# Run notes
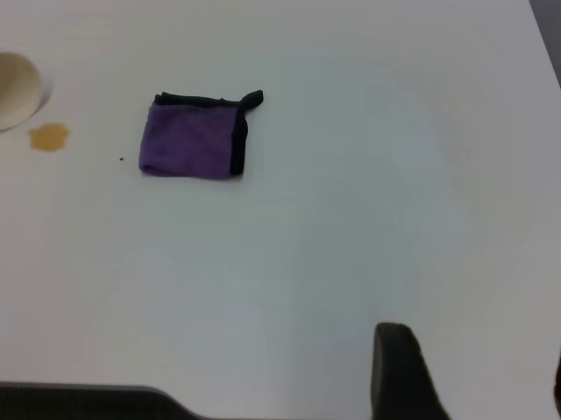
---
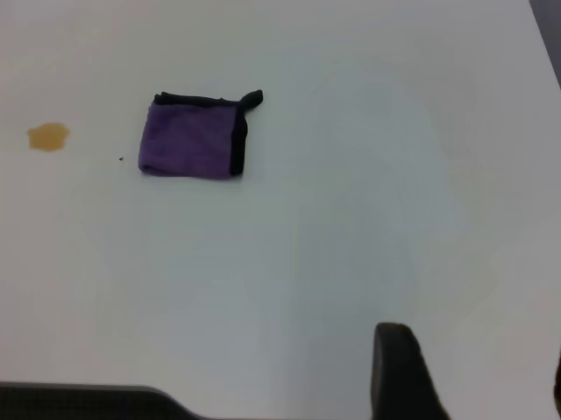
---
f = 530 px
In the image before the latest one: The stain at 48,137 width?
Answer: Around 4 centimetres
